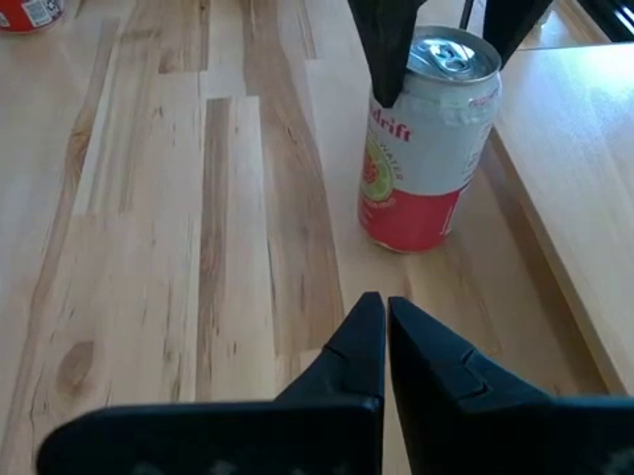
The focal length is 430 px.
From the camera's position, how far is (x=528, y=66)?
0.323m

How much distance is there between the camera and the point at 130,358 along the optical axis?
0.251 metres

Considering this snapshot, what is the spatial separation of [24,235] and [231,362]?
0.172 meters

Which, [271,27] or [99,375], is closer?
[99,375]

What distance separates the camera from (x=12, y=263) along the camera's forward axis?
0.289m

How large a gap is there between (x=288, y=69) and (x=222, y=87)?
0.063m

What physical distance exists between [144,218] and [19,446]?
0.146 metres

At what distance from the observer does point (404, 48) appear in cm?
17.2

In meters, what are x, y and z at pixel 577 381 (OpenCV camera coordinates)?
(0.150, 0.083, 0.232)

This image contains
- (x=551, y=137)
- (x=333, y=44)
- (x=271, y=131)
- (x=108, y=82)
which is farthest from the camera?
(x=333, y=44)

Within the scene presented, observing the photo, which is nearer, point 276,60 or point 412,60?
point 412,60

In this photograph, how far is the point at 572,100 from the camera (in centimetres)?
30.1

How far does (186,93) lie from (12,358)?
23.9cm

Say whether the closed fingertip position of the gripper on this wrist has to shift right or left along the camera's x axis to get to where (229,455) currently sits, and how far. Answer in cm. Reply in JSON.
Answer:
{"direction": "left", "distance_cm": 2.7}

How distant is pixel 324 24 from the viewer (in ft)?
1.439

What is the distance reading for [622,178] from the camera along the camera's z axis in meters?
0.257

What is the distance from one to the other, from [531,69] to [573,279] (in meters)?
0.187

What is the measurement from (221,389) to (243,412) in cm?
22.1

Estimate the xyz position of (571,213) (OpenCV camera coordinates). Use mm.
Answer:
(152, -15, 243)

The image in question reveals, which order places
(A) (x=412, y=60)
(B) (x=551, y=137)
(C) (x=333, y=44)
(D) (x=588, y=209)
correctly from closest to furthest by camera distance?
(A) (x=412, y=60) < (D) (x=588, y=209) < (B) (x=551, y=137) < (C) (x=333, y=44)

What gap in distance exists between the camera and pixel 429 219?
0.810 feet

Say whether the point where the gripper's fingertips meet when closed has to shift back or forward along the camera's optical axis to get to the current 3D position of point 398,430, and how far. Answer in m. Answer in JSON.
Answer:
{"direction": "forward", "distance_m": 0.116}

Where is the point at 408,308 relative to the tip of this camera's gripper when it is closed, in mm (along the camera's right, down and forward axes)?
(0, -3, -15)

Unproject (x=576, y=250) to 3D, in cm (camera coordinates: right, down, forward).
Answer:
(14.7, 0.7, 22.9)

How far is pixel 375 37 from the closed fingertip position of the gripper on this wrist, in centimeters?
11.7

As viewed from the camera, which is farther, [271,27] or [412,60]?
[271,27]

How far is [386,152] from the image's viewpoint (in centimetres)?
22.0
